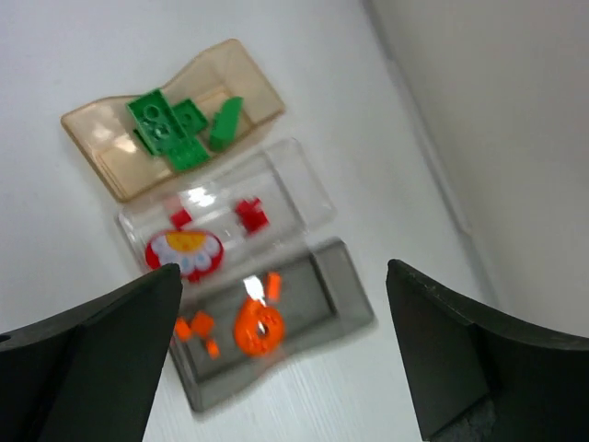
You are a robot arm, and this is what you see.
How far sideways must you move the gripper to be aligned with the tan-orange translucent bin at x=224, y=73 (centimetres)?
6.4 left
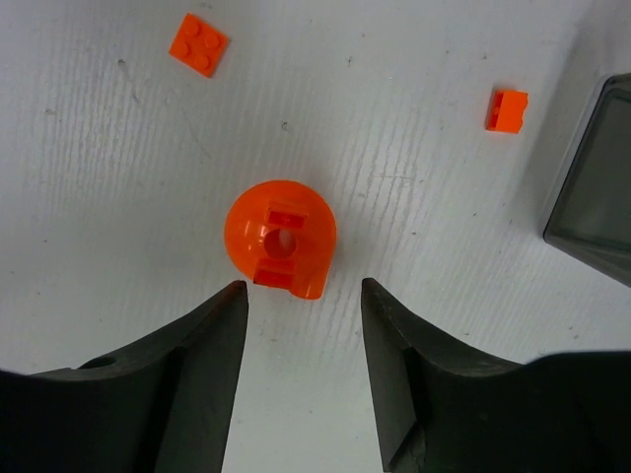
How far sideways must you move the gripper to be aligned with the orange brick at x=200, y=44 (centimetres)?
3.7 left
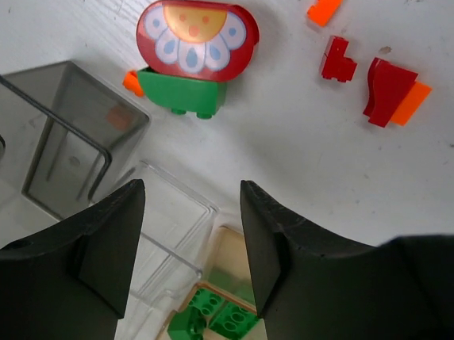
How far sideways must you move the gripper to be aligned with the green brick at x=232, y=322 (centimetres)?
3.3 right
